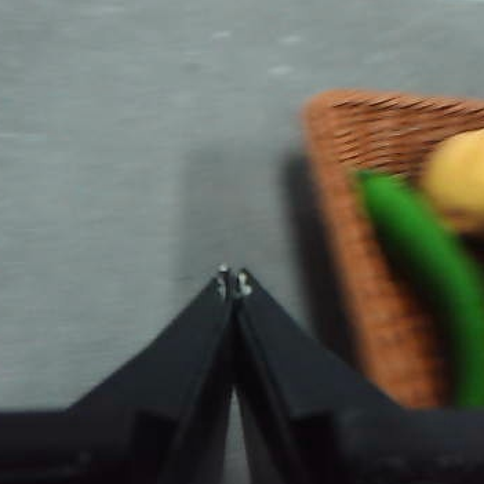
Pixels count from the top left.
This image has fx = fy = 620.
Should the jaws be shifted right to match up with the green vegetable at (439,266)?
yes
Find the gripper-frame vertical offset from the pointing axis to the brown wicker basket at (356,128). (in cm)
3.5cm down
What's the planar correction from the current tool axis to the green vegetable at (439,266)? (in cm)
9.1cm right, then 6.8cm down
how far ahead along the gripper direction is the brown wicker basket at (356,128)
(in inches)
8.9in
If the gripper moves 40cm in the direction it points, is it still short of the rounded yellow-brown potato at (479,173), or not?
no
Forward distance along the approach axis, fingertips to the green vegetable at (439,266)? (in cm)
12.9cm
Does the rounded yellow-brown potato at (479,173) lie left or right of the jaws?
right
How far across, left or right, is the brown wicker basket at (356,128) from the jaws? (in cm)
7.0cm right
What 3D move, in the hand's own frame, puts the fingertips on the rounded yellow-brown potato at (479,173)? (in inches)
4.8in right, then 1.6in down, then 6.8in forward
